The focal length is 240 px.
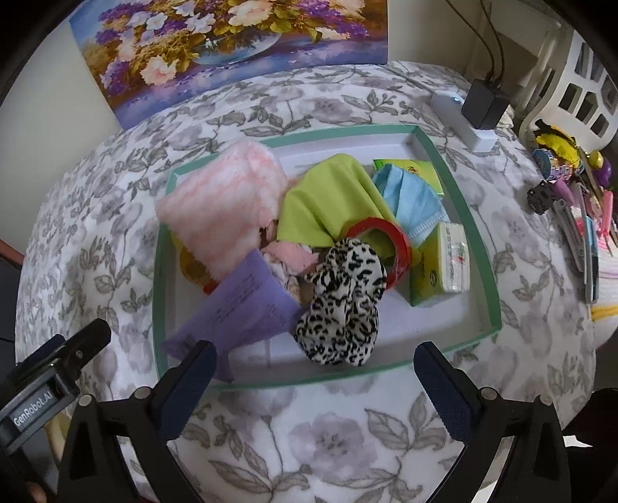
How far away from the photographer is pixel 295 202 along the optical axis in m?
0.174

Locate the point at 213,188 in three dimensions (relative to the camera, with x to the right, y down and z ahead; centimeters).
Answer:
(-7.0, -6.0, 15.0)

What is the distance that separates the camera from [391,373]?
0.172m

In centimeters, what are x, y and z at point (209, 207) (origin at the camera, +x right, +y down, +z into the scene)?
(-7.1, -4.4, 14.8)

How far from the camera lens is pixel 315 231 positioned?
0.179m

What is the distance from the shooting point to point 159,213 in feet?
0.499

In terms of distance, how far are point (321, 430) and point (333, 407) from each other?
0.91 inches

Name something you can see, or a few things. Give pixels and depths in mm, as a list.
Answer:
- green-rimmed tray (479, 247): 172 mm

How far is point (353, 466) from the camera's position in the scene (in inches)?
5.81

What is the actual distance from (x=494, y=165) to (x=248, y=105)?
1.218ft

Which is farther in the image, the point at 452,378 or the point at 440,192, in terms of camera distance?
the point at 440,192

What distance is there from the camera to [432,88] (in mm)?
285

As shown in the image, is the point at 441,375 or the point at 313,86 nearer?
the point at 441,375

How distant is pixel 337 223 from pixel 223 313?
10.9cm

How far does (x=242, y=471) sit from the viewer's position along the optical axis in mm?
151

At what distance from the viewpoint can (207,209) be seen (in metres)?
0.148

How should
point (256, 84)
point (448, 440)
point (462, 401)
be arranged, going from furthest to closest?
1. point (256, 84)
2. point (448, 440)
3. point (462, 401)

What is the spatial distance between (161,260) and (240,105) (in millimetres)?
273
